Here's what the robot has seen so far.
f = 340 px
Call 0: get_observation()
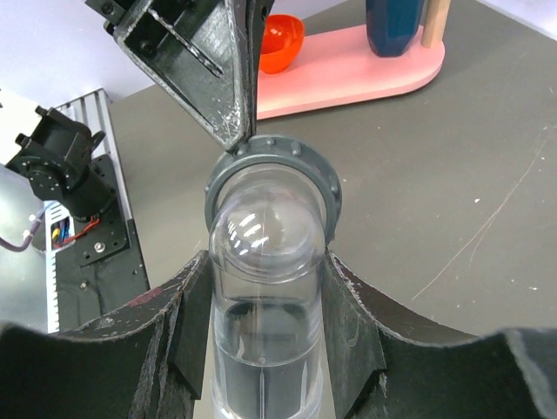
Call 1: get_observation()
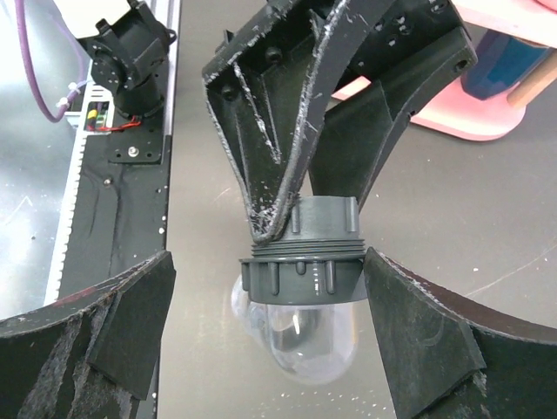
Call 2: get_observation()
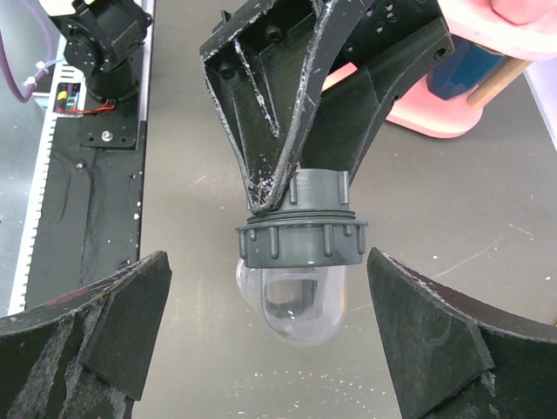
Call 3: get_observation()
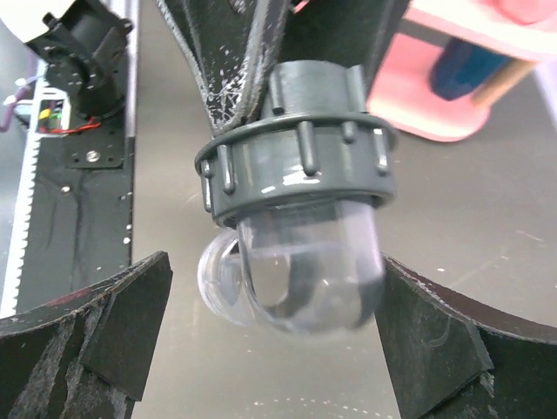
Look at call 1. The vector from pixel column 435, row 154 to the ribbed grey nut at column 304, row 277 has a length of 45.2 cm.
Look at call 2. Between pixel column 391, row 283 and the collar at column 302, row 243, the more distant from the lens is the collar at column 302, row 243.
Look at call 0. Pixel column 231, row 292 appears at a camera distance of 13.1 cm.
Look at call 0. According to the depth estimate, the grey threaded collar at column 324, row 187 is 14.8 cm from the camera.
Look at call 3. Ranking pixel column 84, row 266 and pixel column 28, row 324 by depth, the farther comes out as pixel column 84, row 266.
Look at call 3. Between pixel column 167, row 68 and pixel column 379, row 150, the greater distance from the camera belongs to pixel column 167, row 68.
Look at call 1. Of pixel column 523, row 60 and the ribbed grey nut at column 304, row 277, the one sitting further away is pixel column 523, row 60.
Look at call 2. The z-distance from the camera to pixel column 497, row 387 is 6.4 cm.
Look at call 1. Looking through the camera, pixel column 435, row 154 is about 51.6 cm away.
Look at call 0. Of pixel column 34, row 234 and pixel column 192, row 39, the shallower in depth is pixel column 192, row 39.
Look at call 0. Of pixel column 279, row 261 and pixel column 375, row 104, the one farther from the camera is pixel column 375, row 104.
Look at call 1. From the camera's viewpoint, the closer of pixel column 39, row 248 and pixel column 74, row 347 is pixel column 74, row 347.
